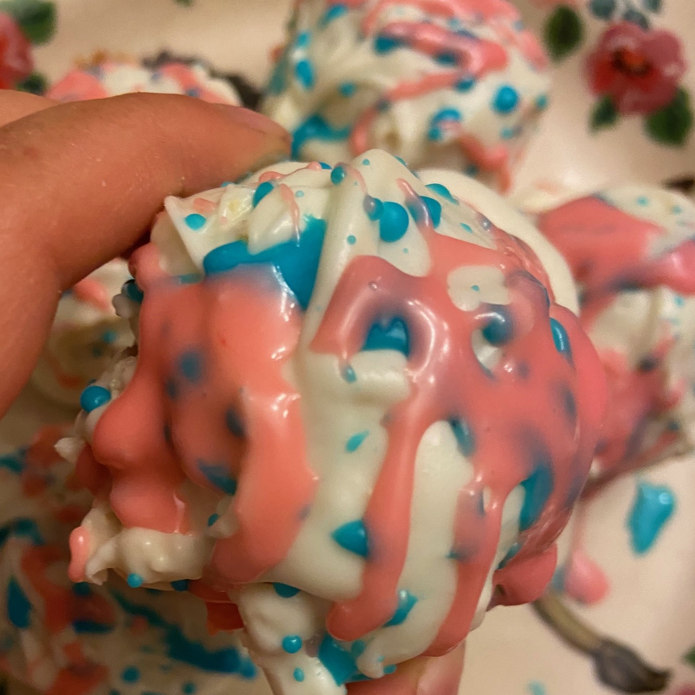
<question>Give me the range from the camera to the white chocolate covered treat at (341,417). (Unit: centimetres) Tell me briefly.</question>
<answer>The z-distance from the camera to the white chocolate covered treat at (341,417) is 11.8 centimetres.</answer>
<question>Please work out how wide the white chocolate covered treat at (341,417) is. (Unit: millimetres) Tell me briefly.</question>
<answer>The estimated width of the white chocolate covered treat at (341,417) is 54 millimetres.</answer>
